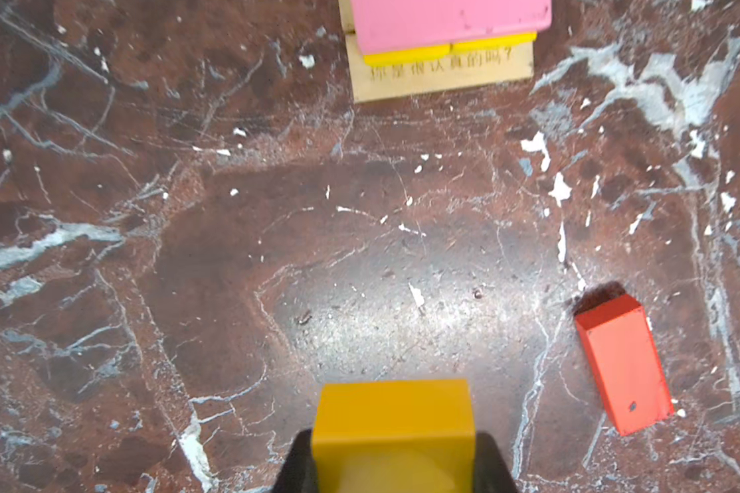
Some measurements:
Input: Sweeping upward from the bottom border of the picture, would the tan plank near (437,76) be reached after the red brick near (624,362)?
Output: Yes.
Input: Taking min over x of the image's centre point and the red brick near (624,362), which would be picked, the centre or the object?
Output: The centre.
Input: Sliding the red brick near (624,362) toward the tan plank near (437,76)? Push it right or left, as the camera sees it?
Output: Left.
